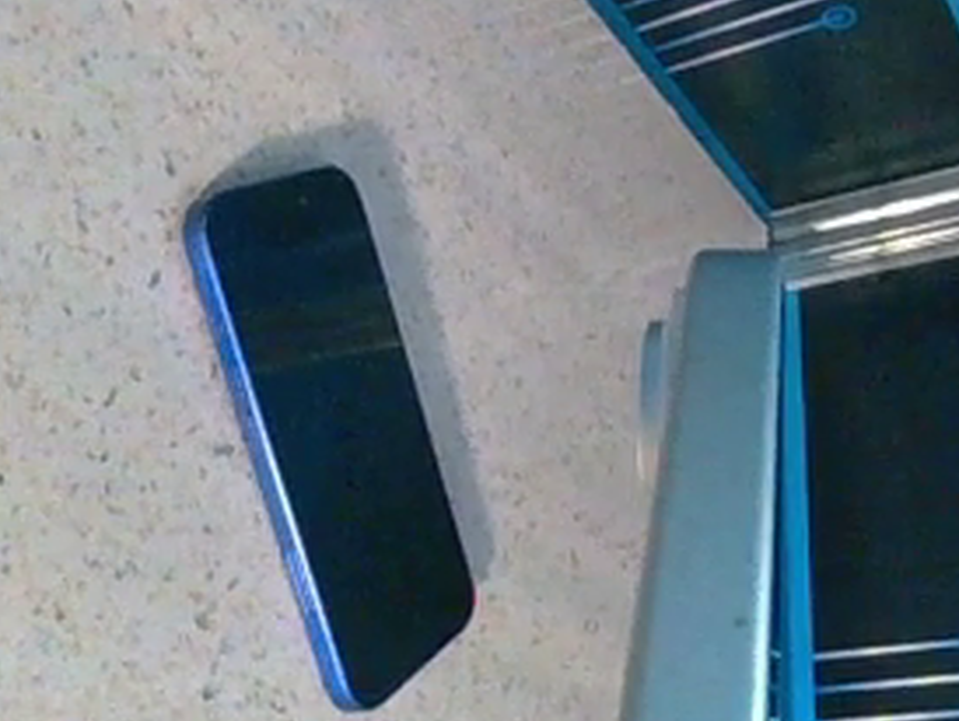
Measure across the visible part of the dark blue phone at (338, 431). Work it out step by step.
Physical size ~ 14.6 cm
Opposite edges: (261, 179), (413, 674)
Apparent size = sqrt((413 - 261)**2 + (674 - 179)**2) = 518 px
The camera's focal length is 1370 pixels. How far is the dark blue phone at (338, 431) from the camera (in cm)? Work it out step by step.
Depth = focal length * physical size / apparent size = 1370 * 14.6 / 518 = 38.6 cm
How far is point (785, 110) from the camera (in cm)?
76.4
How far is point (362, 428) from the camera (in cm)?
39.2
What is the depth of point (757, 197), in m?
0.82
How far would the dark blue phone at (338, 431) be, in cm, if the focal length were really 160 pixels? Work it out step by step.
Depth = focal length * physical size / apparent size = 160 * 14.6 / 518 = 4.5 cm
